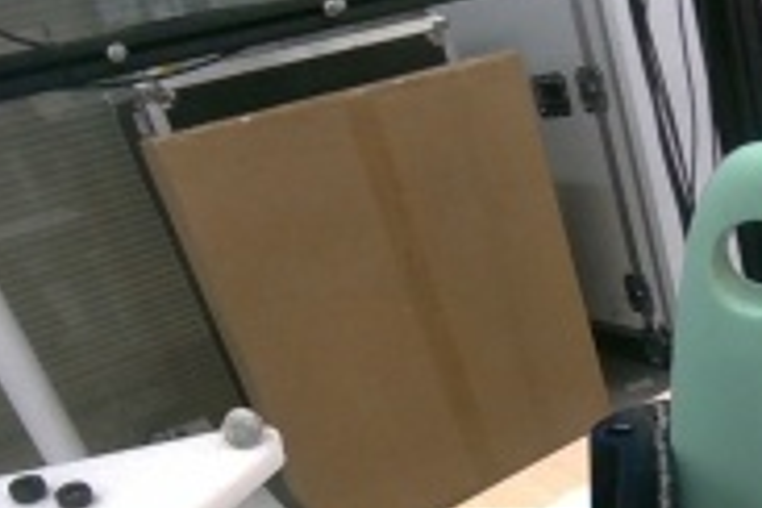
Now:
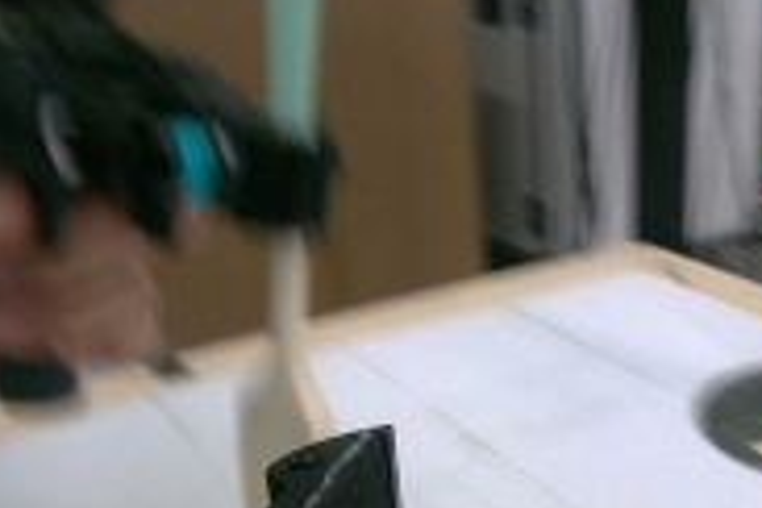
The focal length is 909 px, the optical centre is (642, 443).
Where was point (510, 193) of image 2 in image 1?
[606, 275]
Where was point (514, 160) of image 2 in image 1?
[605, 241]
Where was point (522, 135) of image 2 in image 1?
[609, 215]
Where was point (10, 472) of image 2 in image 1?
out of view
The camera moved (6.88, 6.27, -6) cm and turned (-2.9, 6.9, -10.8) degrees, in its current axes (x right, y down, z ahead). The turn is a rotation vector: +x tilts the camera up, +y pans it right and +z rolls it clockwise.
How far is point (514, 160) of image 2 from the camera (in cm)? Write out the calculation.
In image 1: (605, 241)
Lens distortion: small
Corrected for the turn = (605, 241) rotated by (2.9, -6.9, 10.8) degrees = (538, 176)
Shift in x = 538 − 514 = 24 px
Pixels from centre = 538 − 642 = -104 px
Depth = (focal length × move right − pixels from centre × move ahead) / shift = (909 × 6.88 − (-104) × (-6)) / 24 = (6253.92 − 624) / 24 = 5629.92 / 24 = 234.6 cm
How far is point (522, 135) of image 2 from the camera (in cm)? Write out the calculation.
In image 1: (609, 215)
Lens distortion: small
Corrected for the turn = (609, 215) rotated by (2.9, -6.9, 10.8) degrees = (547, 151)
Shift in x = 547 − 522 = 25 px
Pixels from centre = 547 − 642 = -95 px
Depth = (focal length × move right − pixels from centre × move ahead) / shift = (909 × 6.88 − (-95) × (-6)) / 25 = (6253.92 − 570) / 25 = 5683.92 / 25 = 227.4 cm
